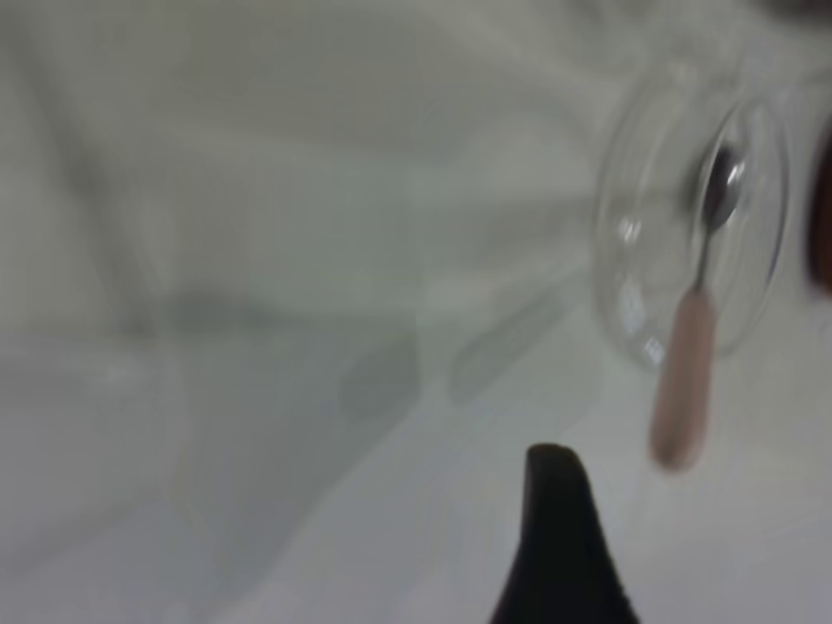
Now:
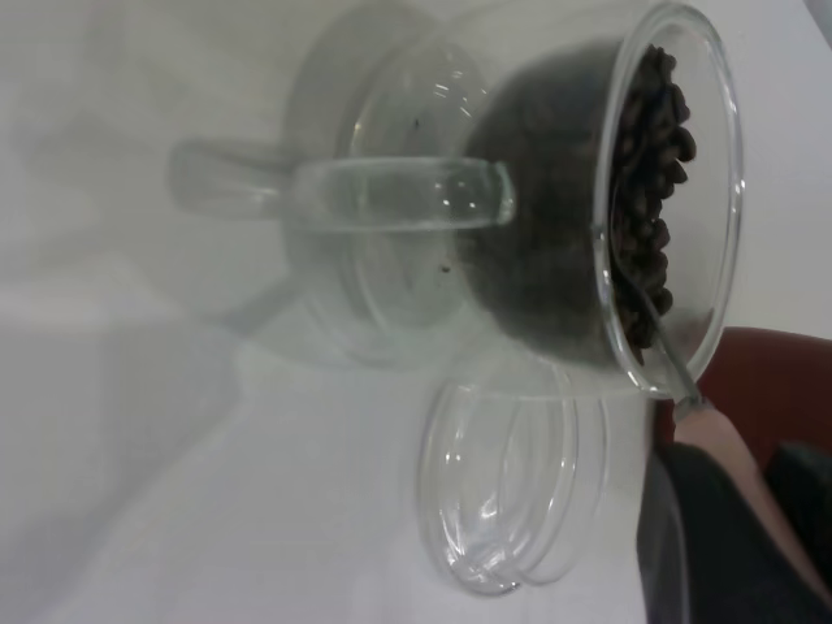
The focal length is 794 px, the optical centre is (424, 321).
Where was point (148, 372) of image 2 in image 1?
[341, 39]
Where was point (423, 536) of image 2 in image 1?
[588, 295]
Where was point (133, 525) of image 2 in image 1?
[327, 216]
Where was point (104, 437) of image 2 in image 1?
[300, 106]
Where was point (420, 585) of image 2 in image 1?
[583, 349]
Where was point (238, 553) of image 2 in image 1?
[422, 272]
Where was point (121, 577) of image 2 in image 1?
[317, 272]
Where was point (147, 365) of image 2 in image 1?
[339, 31]
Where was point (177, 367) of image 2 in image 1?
[367, 40]
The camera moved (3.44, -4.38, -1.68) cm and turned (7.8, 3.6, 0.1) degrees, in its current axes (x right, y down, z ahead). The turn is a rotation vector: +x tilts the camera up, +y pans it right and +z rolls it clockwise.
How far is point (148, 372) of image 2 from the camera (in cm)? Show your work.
Match in image 1: (341, 39)
Lens distortion: small
With the camera's turn undone = (341, 39) rotated by (-7.8, -3.6, -0.1) degrees = (294, 154)
Shift in y = 154 − 372 = -218 px
Pixels from centre = 154 − 321 = -167 px
Depth = (focal length × move down − pixels from centre × move ahead) / shift = (794 × (-4.38) − (-167) × (-1.68)) / (-218) = (-3477.72 − 280.56) / (-218) = -3758.28 / (-218) = 17.2 cm
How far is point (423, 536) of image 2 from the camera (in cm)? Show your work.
Match in image 1: (588, 295)
Lens distortion: small
With the camera's turn undone = (588, 295) rotated by (-7.8, -3.6, -0.1) degrees = (537, 403)
Shift in y = 403 − 536 = -133 px
Pixels from centre = 403 − 321 = 82 px
Depth = (focal length × move down − pixels from centre × move ahead) / shift = (794 × (-4.38) − 82 × (-1.68)) / (-133) = (-3477.72 − (-137.76)) / (-133) = -3339.96 / (-133) = 25.1 cm
